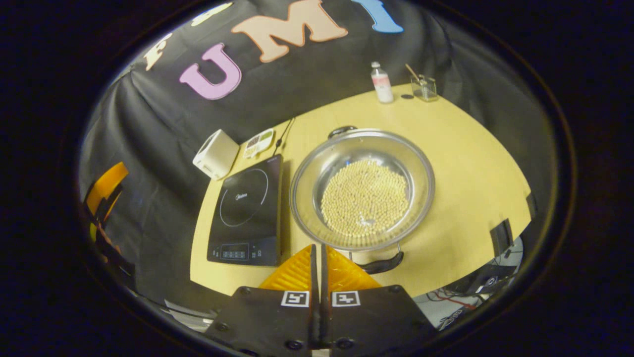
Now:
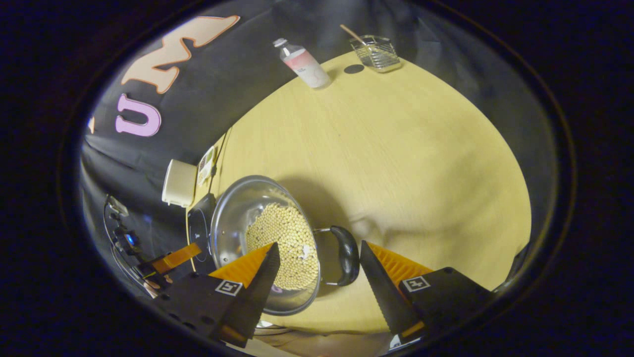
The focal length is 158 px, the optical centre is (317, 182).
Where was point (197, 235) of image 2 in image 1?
[241, 195]
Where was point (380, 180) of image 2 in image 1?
[436, 149]
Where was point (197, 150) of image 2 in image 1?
[250, 130]
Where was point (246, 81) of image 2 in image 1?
[328, 84]
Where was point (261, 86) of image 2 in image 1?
[336, 93]
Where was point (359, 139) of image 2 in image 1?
[420, 130]
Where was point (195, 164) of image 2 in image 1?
[238, 143]
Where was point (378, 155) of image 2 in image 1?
[432, 138]
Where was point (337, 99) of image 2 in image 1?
[400, 111]
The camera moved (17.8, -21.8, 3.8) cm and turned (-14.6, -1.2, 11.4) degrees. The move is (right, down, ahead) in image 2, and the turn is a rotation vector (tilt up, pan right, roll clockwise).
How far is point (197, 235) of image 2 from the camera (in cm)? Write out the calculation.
Same point in image 1: (241, 195)
Lens distortion: too large to triangulate
Estimated depth: about 37.3 cm
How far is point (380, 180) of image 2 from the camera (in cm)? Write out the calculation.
Same point in image 1: (436, 149)
Lens distortion: too large to triangulate
Estimated depth: about 21.8 cm
